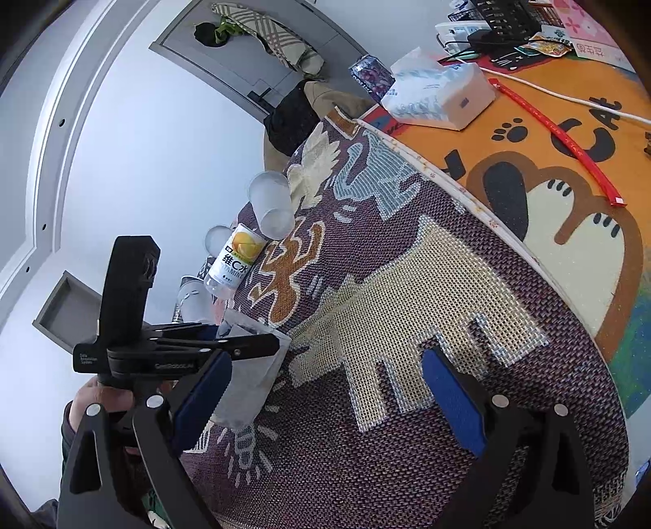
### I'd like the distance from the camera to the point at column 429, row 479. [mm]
90 millimeters

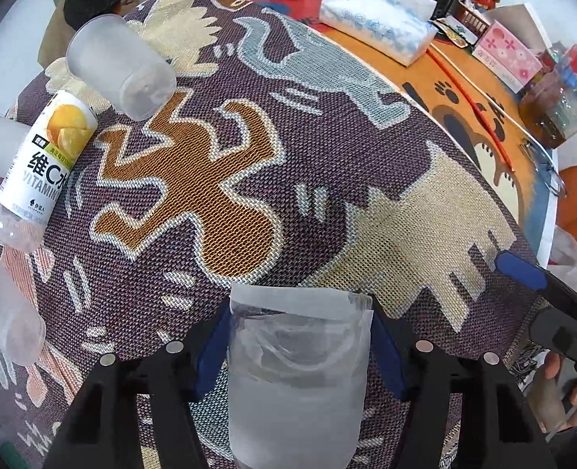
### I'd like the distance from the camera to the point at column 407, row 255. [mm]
158 millimeters

